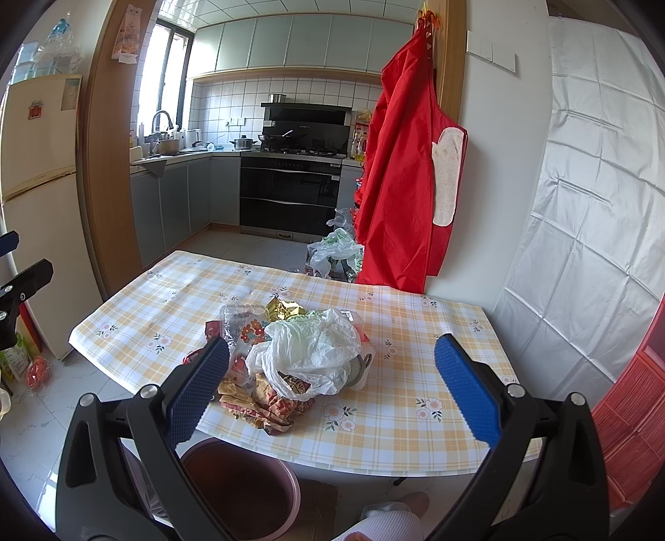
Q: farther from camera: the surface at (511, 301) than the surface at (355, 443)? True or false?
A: true
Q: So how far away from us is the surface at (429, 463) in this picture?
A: The camera depth at the surface at (429, 463) is 32.8 cm.
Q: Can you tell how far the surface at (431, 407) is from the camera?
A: The depth of the surface at (431, 407) is 44.1 cm.
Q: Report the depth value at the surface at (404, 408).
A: Seen from the camera, the surface at (404, 408) lies at a depth of 44.2 cm.
